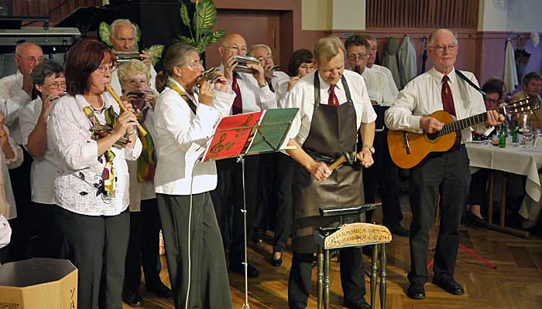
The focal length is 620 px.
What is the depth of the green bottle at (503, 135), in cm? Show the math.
Edge pixels: (502, 123), (501, 147)
Physical size ≈ 22.2 cm
Size in pixels = √((502 − 501)² + (147 − 123)²) = 24 px
Distance = focal length × physical size ÷ size in pixels = 620 × 22.2 ÷ 24 = 573.5 cm
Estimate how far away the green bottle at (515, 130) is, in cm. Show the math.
Edge pixels: (515, 118), (514, 142)
Physical size ≈ 23.0 cm
Size in pixels = √((515 − 514)² + (142 − 118)²) = 24 px
Distance = focal length × physical size ÷ size in pixels = 620 × 23.0 ÷ 24 = 594.2 cm
